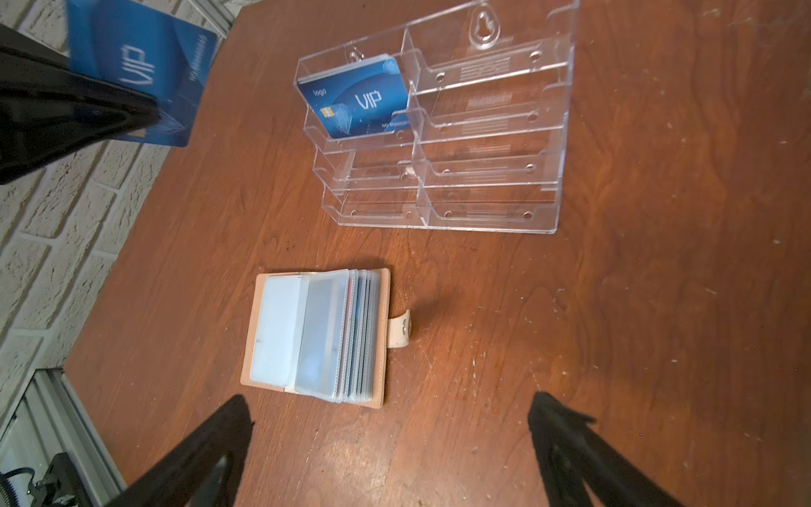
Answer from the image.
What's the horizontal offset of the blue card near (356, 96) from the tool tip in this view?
1.2 inches left
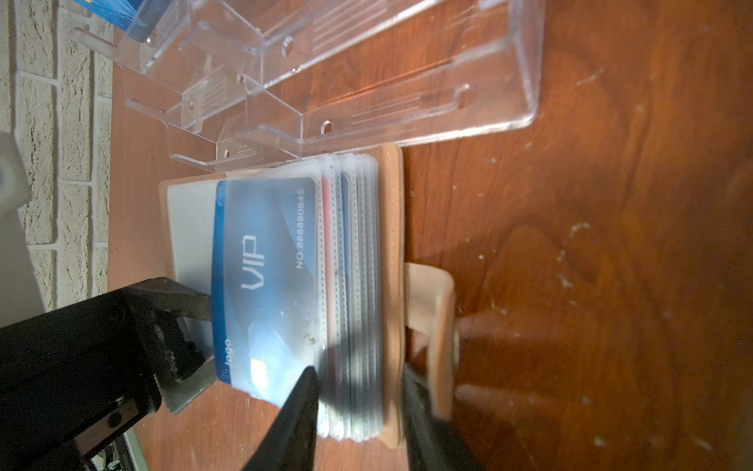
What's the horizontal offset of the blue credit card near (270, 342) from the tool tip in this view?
1.4 inches left
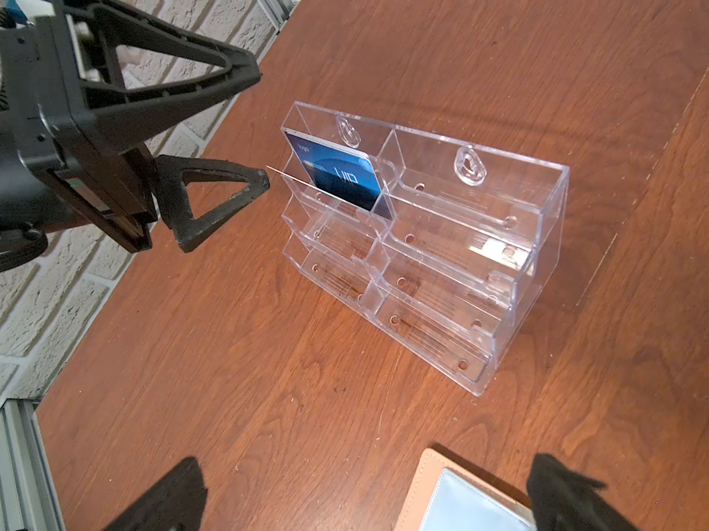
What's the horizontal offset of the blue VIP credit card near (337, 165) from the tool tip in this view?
0.9 inches left
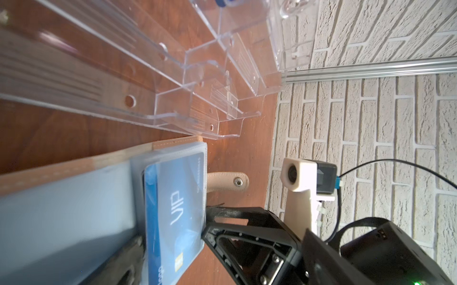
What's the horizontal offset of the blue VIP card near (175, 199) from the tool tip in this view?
1.3 inches left
